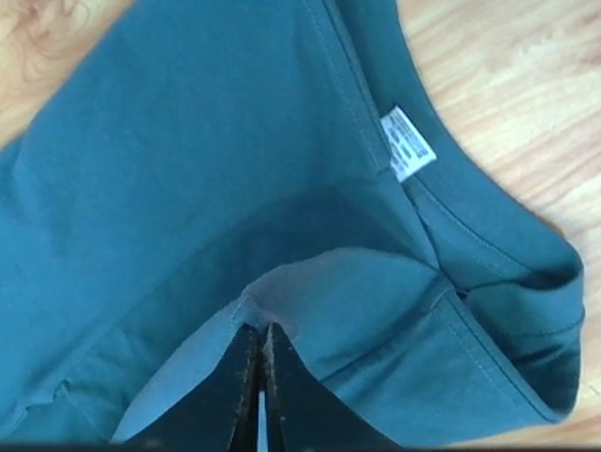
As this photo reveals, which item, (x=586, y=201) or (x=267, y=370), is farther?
(x=586, y=201)

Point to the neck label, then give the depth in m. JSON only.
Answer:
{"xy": [405, 144], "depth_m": 0.249}

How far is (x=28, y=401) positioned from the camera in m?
0.34

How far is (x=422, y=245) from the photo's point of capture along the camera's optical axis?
10.37 inches

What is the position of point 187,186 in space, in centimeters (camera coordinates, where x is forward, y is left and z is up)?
(27.0, 5.1, 1.8)

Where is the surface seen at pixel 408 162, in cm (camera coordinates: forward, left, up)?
(25.2, -4.4, 2.6)

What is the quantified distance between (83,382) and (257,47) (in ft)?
0.68

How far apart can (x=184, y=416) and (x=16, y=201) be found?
0.24 metres

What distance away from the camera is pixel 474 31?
23.9 centimetres

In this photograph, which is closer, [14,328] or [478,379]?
[478,379]

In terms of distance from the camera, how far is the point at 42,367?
32.8 cm

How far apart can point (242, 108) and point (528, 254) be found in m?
0.14

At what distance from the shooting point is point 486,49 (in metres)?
0.24

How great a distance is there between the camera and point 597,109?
243 mm

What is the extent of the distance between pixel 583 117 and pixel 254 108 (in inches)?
5.14

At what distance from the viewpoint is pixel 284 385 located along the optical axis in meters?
0.10

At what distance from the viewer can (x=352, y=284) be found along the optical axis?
0.24 m
